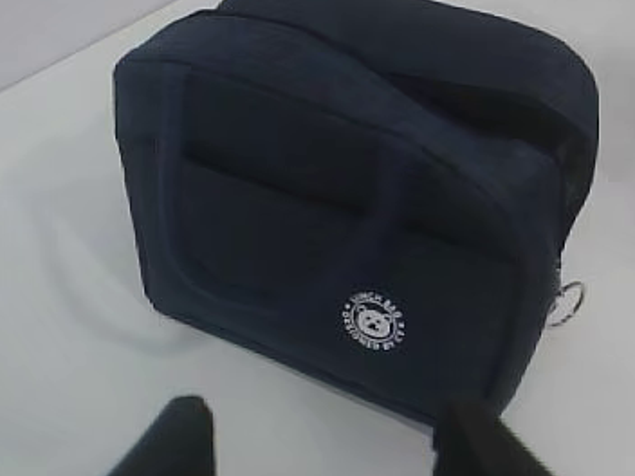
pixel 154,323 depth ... 535 mm.
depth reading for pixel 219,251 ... 445 mm.
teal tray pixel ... Not in the image.
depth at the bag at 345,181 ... 374 mm.
